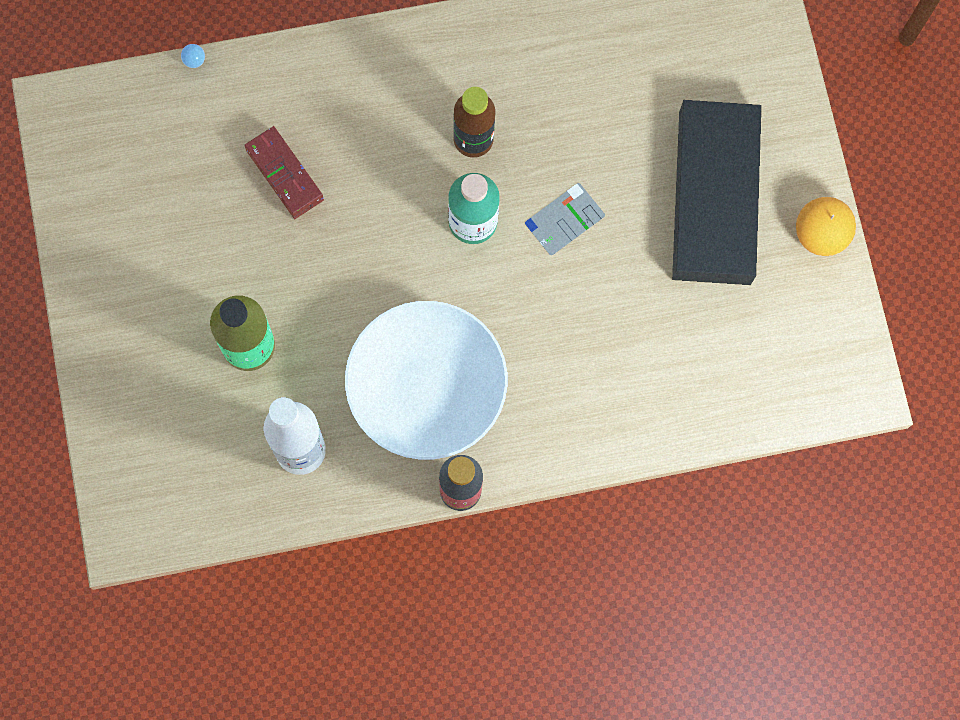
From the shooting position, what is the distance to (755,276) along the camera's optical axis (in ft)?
7.117

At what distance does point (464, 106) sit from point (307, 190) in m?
0.227

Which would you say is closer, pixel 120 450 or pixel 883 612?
pixel 120 450

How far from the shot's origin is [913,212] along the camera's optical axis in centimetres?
305.4

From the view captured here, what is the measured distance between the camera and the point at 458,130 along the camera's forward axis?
2.171m

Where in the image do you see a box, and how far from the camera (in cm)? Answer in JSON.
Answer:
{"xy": [717, 192], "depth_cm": 218.9}

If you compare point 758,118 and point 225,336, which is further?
point 758,118

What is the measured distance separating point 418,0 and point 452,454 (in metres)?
1.262

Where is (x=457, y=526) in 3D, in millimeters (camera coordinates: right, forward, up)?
(-36, 2921, -268)

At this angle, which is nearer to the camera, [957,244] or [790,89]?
[790,89]

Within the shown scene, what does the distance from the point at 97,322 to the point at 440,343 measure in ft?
1.357

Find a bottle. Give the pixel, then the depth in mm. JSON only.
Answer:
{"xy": [242, 333], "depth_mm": 2047}

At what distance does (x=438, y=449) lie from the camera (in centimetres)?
212.6

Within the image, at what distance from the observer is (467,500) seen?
6.783ft

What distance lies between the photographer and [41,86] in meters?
2.251

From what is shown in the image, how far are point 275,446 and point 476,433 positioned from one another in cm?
25.1

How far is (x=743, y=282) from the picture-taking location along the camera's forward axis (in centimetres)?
219.8

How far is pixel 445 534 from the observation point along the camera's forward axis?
291.8 cm

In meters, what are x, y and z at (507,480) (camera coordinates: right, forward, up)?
(0.033, 2.150, -0.143)
